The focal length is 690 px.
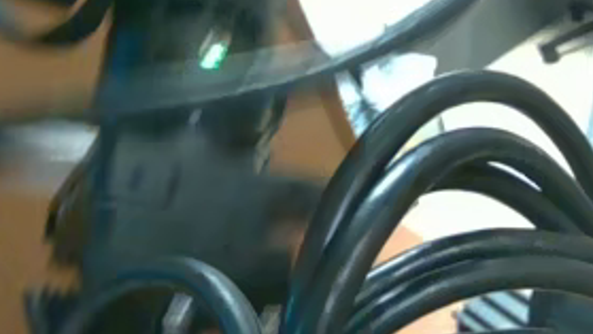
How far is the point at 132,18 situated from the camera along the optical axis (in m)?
0.21

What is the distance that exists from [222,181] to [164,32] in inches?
2.36

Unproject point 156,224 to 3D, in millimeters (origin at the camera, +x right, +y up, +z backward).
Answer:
(-32, -13, -159)

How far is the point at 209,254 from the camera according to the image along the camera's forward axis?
161 mm

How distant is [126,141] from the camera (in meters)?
0.17

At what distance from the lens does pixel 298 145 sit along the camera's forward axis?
3.013 ft

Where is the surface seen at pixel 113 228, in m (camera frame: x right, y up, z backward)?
(-0.041, -0.014, -0.154)

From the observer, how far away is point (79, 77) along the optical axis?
0.79 metres

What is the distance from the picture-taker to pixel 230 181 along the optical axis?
17.3 cm

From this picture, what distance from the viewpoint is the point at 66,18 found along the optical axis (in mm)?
231

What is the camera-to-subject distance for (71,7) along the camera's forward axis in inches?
8.55

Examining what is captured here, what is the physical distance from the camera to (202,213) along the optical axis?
16.6 centimetres

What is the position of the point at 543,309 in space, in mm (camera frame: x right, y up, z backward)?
(150, -87, -424)
